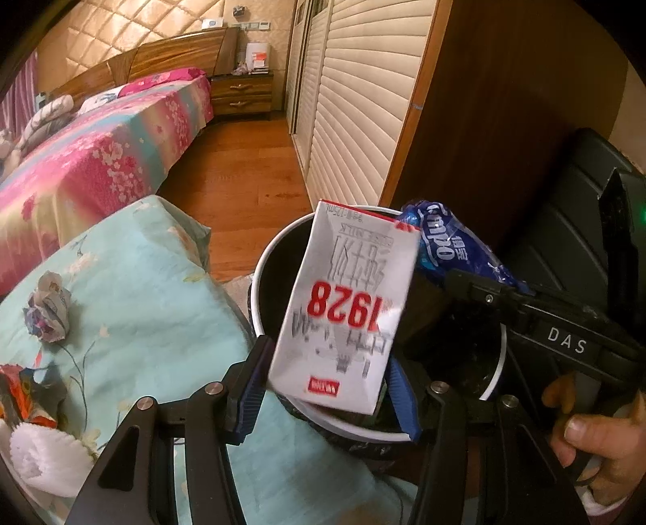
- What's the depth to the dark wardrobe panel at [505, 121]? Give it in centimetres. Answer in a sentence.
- The camera sees the dark wardrobe panel at [505, 121] at a depth of 24.8 centimetres.
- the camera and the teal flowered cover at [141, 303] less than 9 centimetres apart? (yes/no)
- no
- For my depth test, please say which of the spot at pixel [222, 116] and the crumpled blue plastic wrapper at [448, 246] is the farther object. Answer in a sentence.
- Between the spot at pixel [222, 116] and the crumpled blue plastic wrapper at [448, 246], the one lying at greater depth is the spot at pixel [222, 116].
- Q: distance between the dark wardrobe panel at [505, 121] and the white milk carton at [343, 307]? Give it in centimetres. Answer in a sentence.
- The segment joining the dark wardrobe panel at [505, 121] and the white milk carton at [343, 307] has a length of 38.8 centimetres.
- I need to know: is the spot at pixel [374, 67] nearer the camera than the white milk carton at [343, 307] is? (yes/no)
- no
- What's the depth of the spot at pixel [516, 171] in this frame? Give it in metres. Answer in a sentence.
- The depth of the spot at pixel [516, 171] is 0.330 metres.
